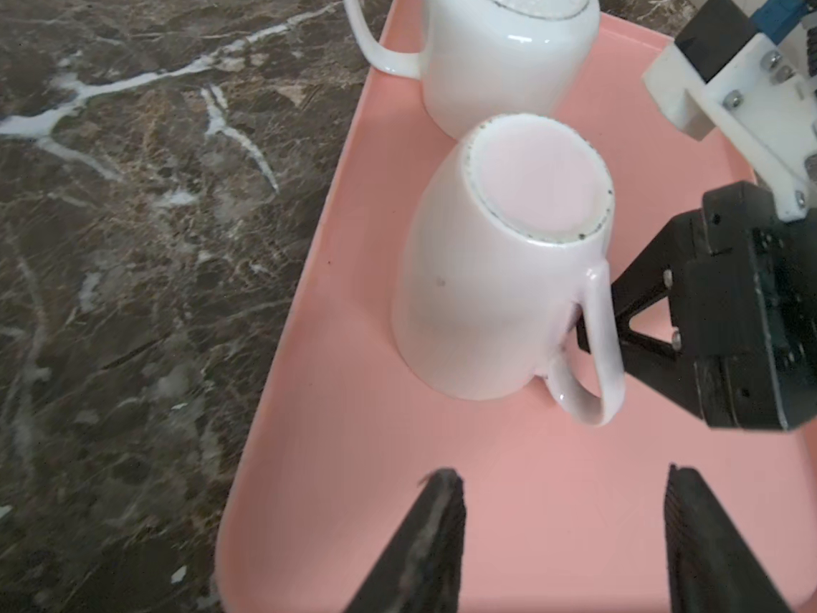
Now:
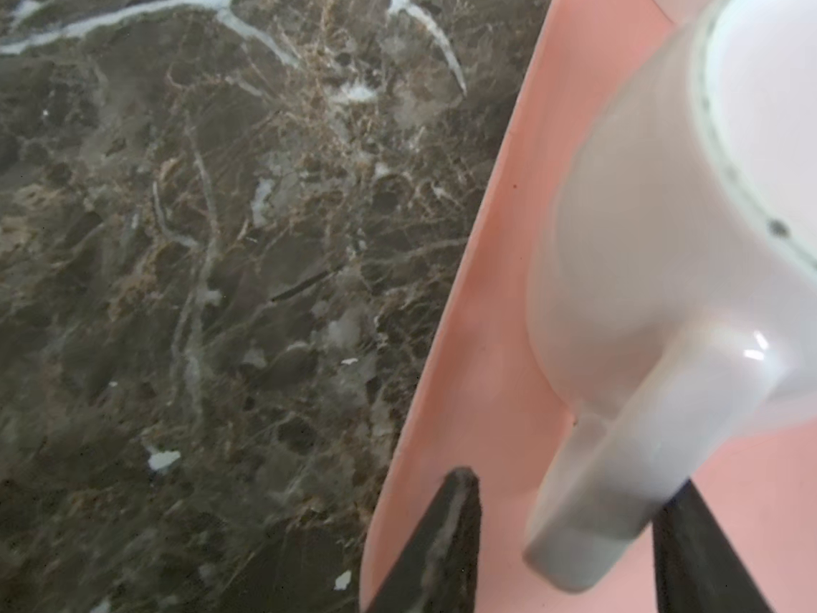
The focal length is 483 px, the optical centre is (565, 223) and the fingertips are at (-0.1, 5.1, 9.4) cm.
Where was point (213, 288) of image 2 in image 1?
[42, 367]
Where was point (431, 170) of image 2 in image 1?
[249, 252]
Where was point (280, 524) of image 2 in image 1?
[117, 543]
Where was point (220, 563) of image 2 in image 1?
[57, 587]
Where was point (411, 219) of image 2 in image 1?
[232, 291]
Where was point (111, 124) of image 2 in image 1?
out of view
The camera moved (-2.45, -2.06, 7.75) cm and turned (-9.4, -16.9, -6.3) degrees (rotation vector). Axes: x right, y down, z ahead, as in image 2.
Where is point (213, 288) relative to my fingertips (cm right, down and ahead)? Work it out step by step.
In image 1: (42, 367)
Lens distortion: small
Without the rotation = (42, 367) rotated by (9.4, 16.9, 6.3) degrees = (284, 225)
Shift in x = 284 − 213 = 71 px
Pixels from centre = 284 − 565 = -281 px
Depth = (focal length × move right − pixels from centre × move ahead) / shift = (483 × (-2.45) − (-281) × 7.75) / 71 = (-1183.35 − (-2177.75)) / 71 = 994.4 / 71 = 14.0 cm
Right of the camera = (x − centre x) × depth / focal length = (213 − 565) × 14.0 / 483 = -10.2 cm
Down from the camera = (y − centre y) × depth / focal length = (288 − 223) × 14.0 / 483 = 1.9 cm
From the fingertips = (right, down, depth) − fingertips = (-10.2, 1.9, 14.0) − (-0.1, 5.1, 9.4) = (-10.1, -3.2, 4.6) cm
Is that point where the fingertips would close? no
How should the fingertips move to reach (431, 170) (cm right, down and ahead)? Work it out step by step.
In image 1: (249, 252)
Lens distortion: small, but non-square pixels can throw off triangulation
Estimated depth ≈ 16.8 cm
Right of the camera = (x − centre x) × depth / focal length = (431 − 565) × 16.8 / 483 = -4.7 cm
Down from the camera = (y − centre y) × depth / focal length = (170 − 223) × 16.8 / 483 = -1.8 cm
From the fingertips = (right, down, depth) − fingertips = (-4.7, -1.8, 16.8) − (-0.1, 5.1, 9.4) = (-4.6, -6.9, 7.4) cm
Is that point where the fingertips would close? no
